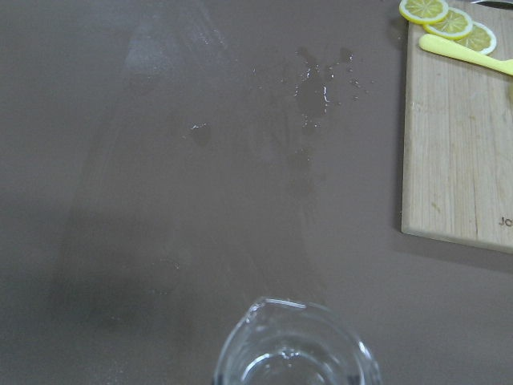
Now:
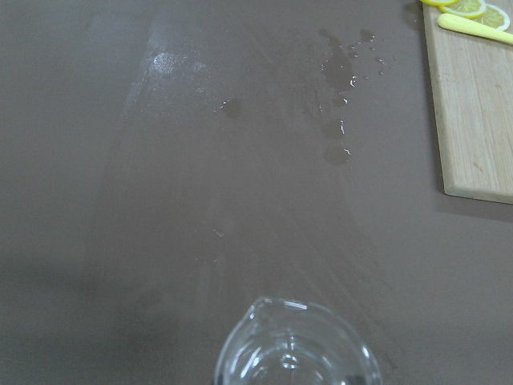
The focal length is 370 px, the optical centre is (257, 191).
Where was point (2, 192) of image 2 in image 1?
out of view
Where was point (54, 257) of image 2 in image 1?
[24, 282]
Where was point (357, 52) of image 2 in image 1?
[333, 74]
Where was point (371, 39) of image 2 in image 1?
[350, 59]
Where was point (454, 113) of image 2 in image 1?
[421, 147]
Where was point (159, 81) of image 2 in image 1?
[133, 103]
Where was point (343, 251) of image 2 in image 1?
[293, 287]
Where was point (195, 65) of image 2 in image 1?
[169, 86]
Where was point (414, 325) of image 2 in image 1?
[350, 364]
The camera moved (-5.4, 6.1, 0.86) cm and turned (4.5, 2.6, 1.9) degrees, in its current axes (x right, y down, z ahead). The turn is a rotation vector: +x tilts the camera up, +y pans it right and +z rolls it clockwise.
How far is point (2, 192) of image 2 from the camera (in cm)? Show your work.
Match in image 1: out of view, so can't triangulate
Depth ≈ 33.7 cm
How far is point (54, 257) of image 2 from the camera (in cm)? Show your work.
Match in image 1: (24, 282)
Lens distortion: small
Without the rotation = (24, 282) rotated by (-4.5, -2.6, -1.9) degrees = (-2, 325)
Parallax in y = 325 - 257 = 68 px
Pixels from centre = 325 - 191 = 134 px
Depth = (focal length · move down - pixels from centre · move ahead) / parallax = (370 · 6.1 - 134 · 0.86) / 68 = (2257 - 115.24) / 68 = 2141.76 / 68 = 31.5 cm
